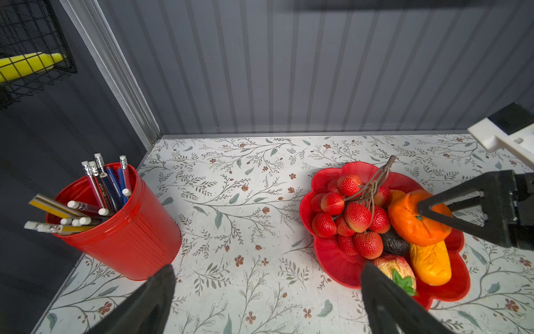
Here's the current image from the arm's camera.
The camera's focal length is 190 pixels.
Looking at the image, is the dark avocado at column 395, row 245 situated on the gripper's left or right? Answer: Right
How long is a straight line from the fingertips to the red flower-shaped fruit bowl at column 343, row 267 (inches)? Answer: 10 in
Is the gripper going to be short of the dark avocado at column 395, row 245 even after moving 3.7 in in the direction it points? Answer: Yes
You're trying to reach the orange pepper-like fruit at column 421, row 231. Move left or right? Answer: Right
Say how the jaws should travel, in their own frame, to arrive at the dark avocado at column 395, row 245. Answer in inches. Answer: Right: 8 in, down: 6 in and forward: 6 in
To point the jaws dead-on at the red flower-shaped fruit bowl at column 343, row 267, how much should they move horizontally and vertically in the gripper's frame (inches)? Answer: Right: 5 in and down: 7 in
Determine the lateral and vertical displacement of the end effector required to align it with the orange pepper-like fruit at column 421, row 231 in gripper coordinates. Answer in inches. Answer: Right: 8 in and down: 4 in
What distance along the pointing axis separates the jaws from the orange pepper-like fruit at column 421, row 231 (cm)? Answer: 13 cm
